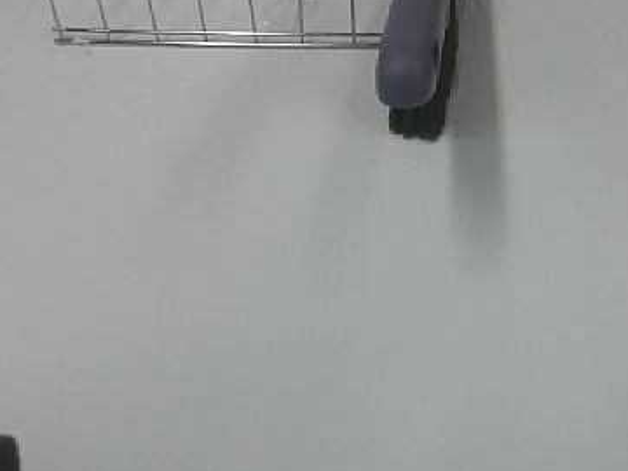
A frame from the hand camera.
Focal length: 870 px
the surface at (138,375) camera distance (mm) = 446
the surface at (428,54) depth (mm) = 401
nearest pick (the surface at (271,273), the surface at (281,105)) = surface at (271,273)
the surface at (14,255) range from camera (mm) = 520
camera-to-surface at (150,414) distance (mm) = 428
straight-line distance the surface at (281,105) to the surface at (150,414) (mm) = 258
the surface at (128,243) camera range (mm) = 519
